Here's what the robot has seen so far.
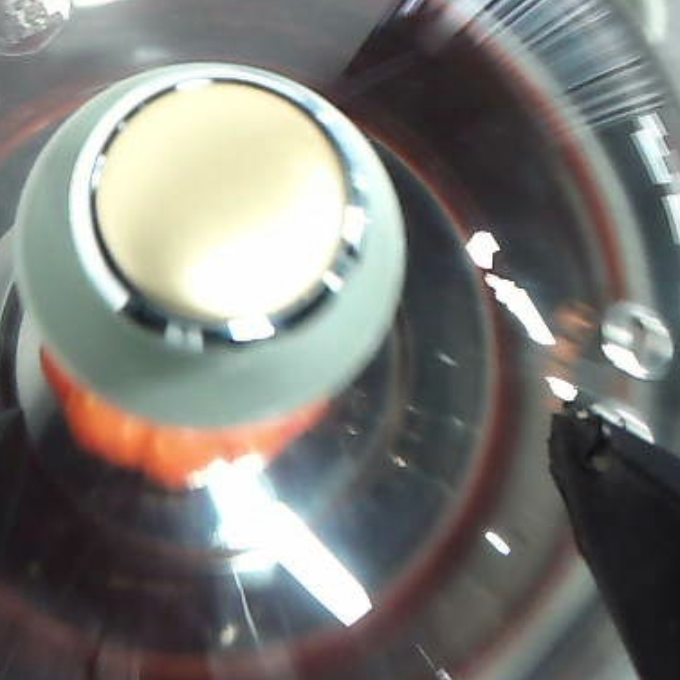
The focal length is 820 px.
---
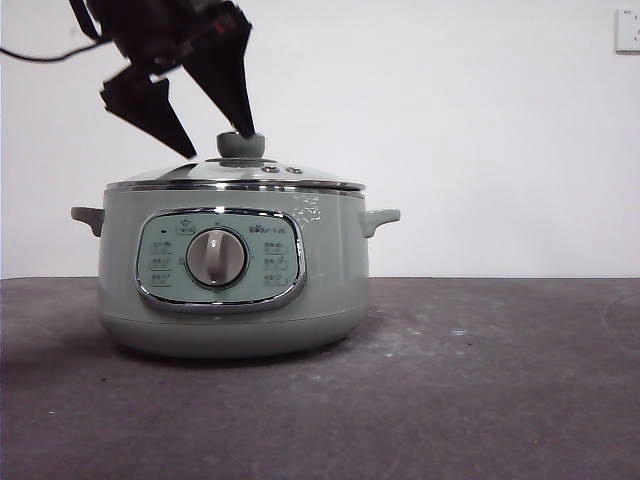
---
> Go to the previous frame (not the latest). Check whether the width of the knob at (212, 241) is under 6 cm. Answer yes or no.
no
